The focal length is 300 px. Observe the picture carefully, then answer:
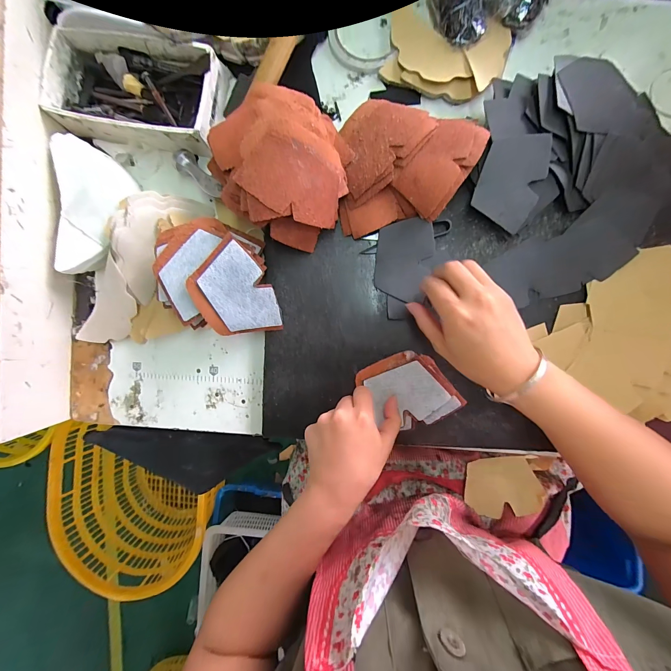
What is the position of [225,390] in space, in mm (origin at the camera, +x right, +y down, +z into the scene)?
(-137, 69, 371)

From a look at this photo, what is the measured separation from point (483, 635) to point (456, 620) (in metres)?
0.02

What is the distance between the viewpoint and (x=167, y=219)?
0.34 m

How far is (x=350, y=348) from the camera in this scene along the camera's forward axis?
34.4cm

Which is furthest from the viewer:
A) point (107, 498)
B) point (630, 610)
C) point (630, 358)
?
point (107, 498)

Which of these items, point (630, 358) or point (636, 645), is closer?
point (636, 645)

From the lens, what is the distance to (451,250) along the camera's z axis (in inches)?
13.13

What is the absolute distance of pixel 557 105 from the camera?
0.29m

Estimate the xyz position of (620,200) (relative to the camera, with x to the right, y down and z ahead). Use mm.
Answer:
(294, -139, 306)

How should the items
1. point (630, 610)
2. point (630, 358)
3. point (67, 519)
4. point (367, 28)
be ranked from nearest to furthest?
point (630, 610)
point (630, 358)
point (367, 28)
point (67, 519)

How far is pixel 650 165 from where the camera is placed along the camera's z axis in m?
0.30

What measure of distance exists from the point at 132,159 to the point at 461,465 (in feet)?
1.80

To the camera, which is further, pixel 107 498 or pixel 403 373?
pixel 107 498

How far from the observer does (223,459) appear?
1.340 ft

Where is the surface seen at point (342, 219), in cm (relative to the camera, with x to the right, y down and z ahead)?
(0.8, -13.1, 33.3)

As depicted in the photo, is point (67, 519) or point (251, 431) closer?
point (251, 431)

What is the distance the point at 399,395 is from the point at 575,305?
0.21 m

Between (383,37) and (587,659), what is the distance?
56.3 centimetres

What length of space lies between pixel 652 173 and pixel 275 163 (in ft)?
1.25

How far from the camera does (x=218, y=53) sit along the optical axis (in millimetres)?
343

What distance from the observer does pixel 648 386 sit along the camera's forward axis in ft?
0.97

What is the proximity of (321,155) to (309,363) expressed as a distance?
8.47 inches

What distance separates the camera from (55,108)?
12.88 inches
